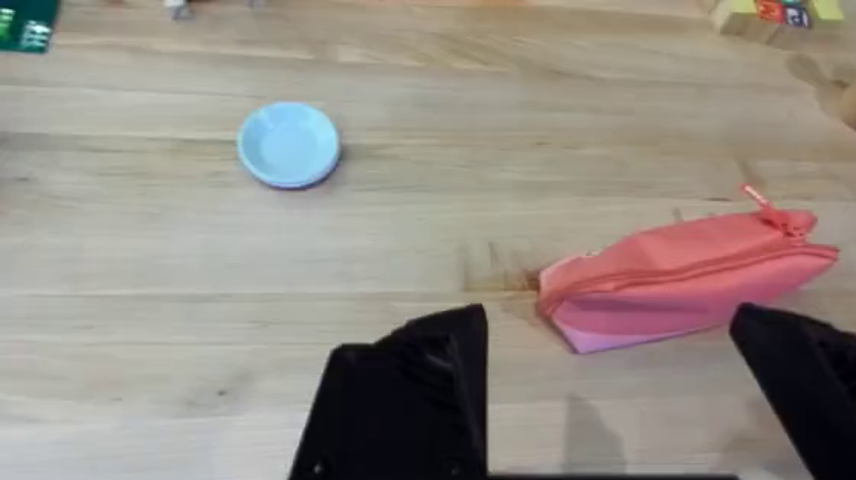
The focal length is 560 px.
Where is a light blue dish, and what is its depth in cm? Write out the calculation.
Location: (287, 145)
Opposite edges: (237, 145), (341, 145)
Span in pixels = 341 − 237 = 104 px
True span ≈ 8.2 cm
Depth = focal length × true span ÷ span in pixels = 560 × 8.2 ÷ 104 = 44.2 cm
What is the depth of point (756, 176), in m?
0.542
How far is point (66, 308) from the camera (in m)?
0.402
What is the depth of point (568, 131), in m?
0.527
